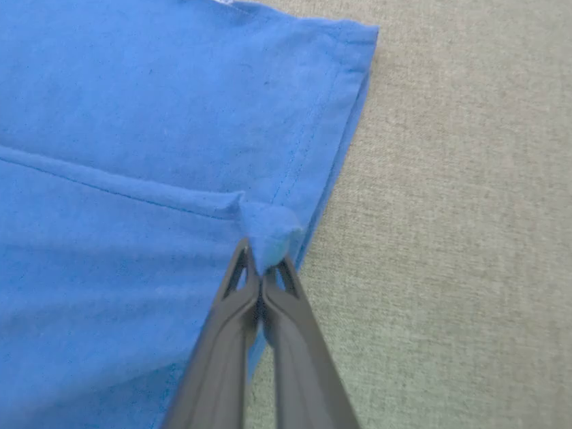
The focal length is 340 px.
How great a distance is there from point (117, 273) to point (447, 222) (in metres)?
0.134

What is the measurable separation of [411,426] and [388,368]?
0.021 m

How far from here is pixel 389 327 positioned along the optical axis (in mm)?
133

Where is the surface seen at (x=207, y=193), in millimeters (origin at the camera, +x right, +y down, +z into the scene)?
(-31, -8, 129)

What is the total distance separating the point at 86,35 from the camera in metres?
0.158

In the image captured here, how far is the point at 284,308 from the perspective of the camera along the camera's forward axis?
7.5 centimetres

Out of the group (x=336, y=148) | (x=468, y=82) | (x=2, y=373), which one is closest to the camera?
(x=2, y=373)

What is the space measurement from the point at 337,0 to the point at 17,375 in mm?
226

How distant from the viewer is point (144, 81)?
0.503 feet

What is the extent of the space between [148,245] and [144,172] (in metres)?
0.034

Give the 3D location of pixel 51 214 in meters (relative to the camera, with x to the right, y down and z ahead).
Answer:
(-0.089, 0.000, 0.121)

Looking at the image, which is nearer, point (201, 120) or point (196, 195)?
point (196, 195)

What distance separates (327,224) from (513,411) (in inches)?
3.85

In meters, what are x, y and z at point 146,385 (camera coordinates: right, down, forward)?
(-0.047, 0.058, 0.111)

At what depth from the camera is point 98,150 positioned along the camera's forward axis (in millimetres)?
139

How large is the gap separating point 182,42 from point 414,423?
0.192 meters

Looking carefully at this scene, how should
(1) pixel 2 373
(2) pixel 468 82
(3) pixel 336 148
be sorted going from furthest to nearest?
(2) pixel 468 82 > (3) pixel 336 148 > (1) pixel 2 373

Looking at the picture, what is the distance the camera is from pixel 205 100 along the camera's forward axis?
15.3 centimetres

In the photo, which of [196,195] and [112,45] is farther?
[112,45]

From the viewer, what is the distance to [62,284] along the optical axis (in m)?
0.116

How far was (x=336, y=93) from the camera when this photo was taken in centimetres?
15.8

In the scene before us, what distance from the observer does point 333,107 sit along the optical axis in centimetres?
15.5

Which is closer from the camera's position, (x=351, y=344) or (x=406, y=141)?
(x=351, y=344)
